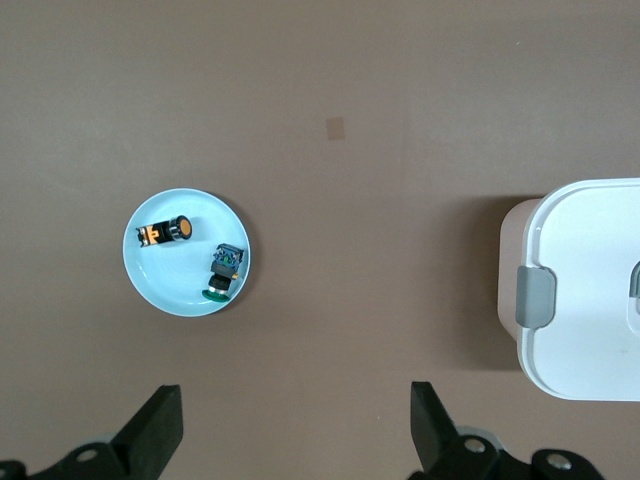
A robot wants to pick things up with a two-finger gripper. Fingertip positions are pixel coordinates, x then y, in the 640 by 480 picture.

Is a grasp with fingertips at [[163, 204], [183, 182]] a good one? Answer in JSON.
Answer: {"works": false, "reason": "slips"}

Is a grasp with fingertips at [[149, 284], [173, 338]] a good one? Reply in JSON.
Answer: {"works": false, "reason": "slips"}

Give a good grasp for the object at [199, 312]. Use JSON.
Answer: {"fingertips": [[205, 257], [233, 312]]}

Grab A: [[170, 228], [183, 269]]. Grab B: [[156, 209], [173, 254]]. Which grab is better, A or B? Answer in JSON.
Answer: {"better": "B", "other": "finger_hits_object"}

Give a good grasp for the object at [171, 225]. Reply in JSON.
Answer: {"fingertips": [[165, 213], [173, 247]]}

